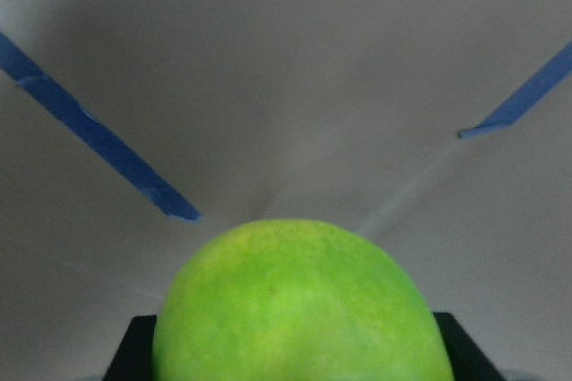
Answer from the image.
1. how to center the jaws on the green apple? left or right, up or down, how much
0.2 cm left / 1.6 cm up
